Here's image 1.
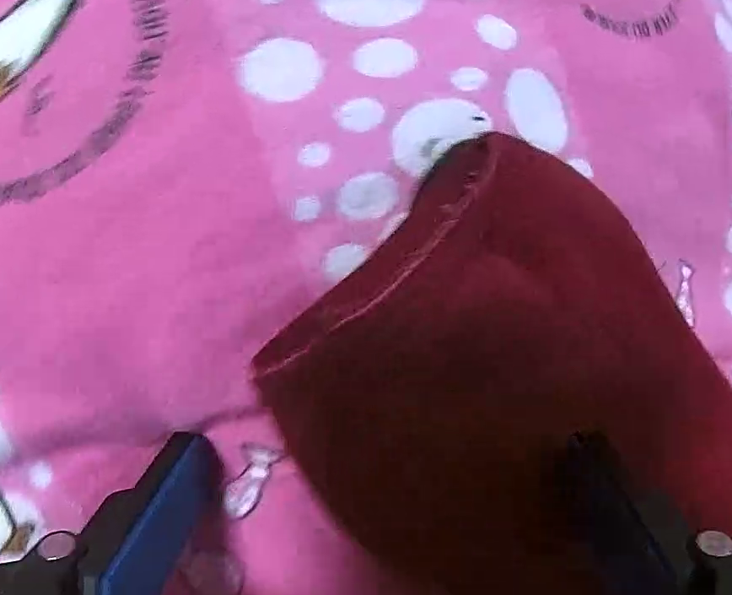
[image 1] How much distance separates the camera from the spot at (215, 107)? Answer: roughly 8.5 cm
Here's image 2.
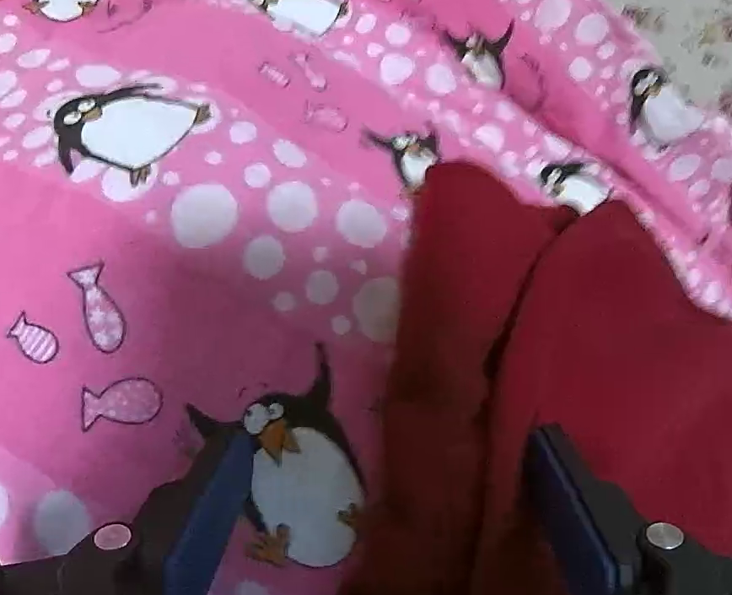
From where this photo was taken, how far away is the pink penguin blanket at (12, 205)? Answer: roughly 12.3 cm
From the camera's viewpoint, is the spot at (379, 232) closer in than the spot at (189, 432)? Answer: no
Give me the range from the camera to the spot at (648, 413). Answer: roughly 12.3 cm
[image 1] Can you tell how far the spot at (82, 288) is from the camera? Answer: roughly 8.2 cm
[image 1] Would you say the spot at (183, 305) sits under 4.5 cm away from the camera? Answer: no
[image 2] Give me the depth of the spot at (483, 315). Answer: roughly 12.7 cm
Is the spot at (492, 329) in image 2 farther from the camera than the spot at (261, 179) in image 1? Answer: yes
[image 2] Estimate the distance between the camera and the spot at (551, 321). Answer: roughly 12.7 cm
